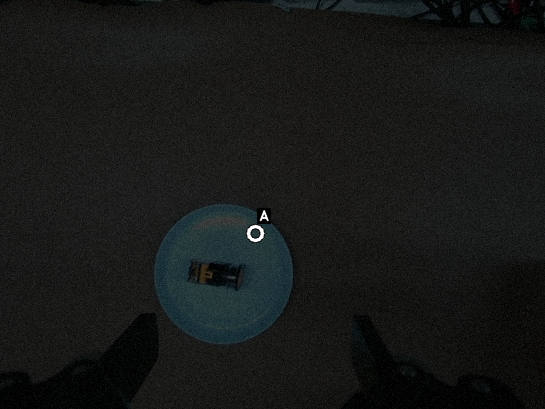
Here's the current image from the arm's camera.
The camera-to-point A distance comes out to 0.452 m.
